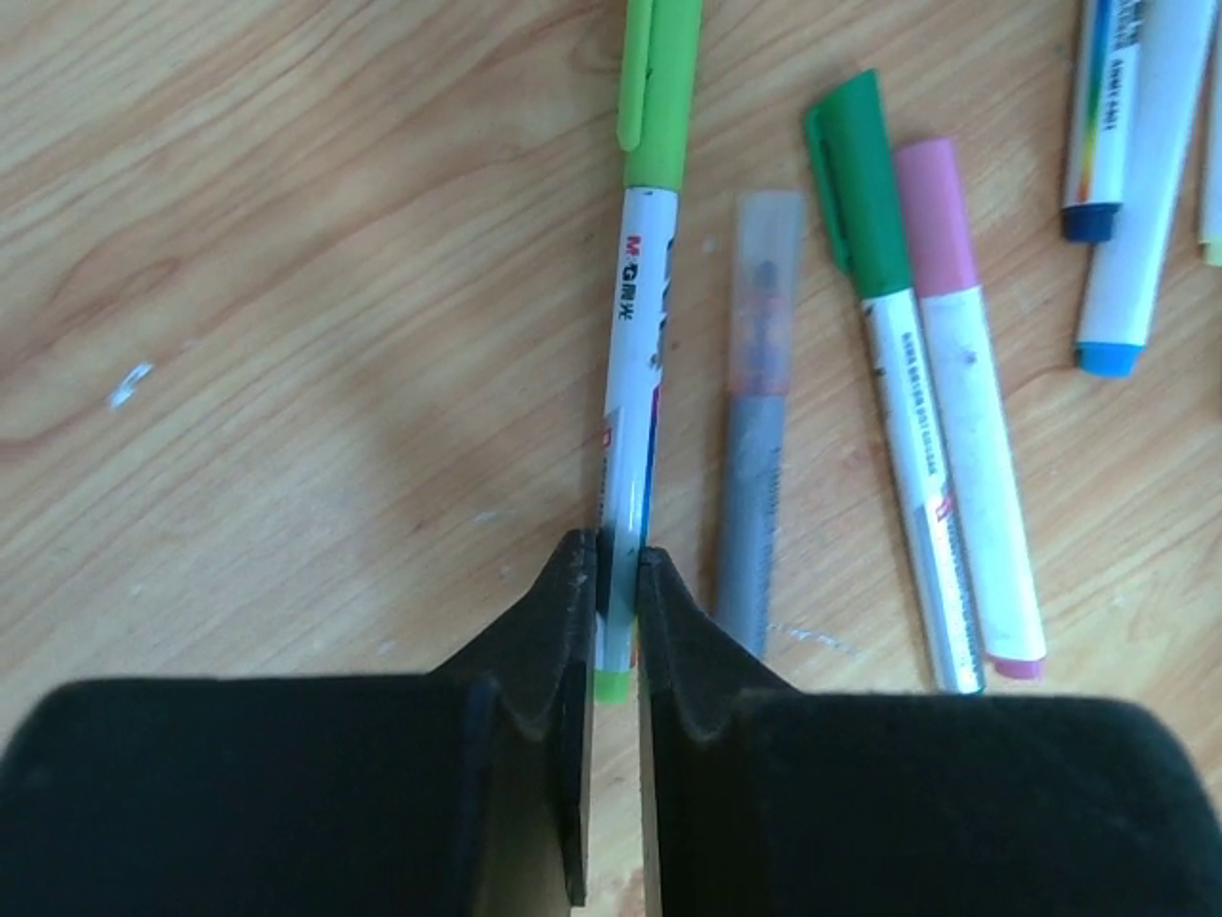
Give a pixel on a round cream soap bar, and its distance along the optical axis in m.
I don't see any round cream soap bar in this image.
Find a pen barrel. Give the pixel, then the depth in m.
<632, 383>, 0.14 m
Point to a dark green cap.
<854, 163>
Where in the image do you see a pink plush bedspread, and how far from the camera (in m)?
I can't answer that: there isn't a pink plush bedspread in the photo.
Point to a pink cap.
<936, 211>
